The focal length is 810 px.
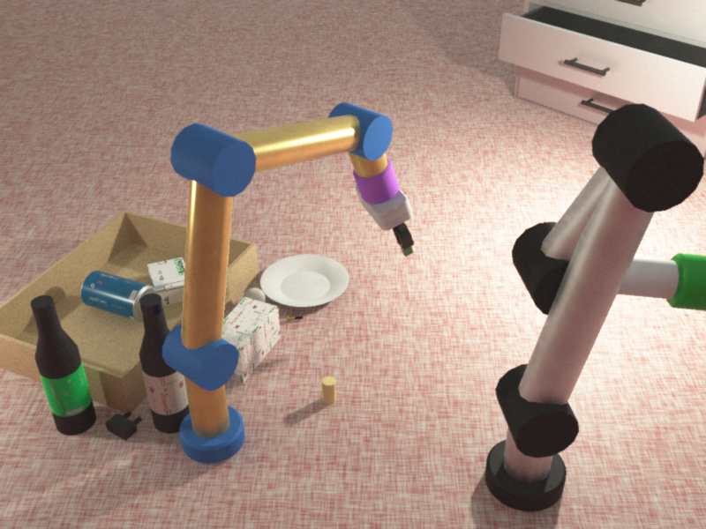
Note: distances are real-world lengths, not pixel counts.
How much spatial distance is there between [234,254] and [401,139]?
665mm

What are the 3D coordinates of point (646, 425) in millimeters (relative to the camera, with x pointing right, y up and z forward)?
(444, -244, 1220)

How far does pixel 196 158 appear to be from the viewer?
95.2 centimetres

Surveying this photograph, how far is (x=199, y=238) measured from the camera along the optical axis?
1.001 m

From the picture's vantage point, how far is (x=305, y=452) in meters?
1.181

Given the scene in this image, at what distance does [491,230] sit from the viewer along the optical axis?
1670 millimetres

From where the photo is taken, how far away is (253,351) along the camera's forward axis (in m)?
1.308

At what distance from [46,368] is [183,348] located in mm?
216

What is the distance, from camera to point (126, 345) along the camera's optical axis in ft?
4.518

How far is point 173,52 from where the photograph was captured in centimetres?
253.4

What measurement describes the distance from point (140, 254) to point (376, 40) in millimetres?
1321

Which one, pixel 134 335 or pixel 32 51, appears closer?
pixel 134 335

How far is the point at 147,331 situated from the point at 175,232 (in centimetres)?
47.8

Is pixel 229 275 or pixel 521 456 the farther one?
pixel 229 275

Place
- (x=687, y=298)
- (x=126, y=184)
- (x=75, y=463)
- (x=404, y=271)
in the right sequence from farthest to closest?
(x=126, y=184), (x=404, y=271), (x=75, y=463), (x=687, y=298)

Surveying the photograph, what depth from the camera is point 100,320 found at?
1.433m

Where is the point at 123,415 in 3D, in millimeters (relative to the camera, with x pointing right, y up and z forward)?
(-349, -231, 1229)
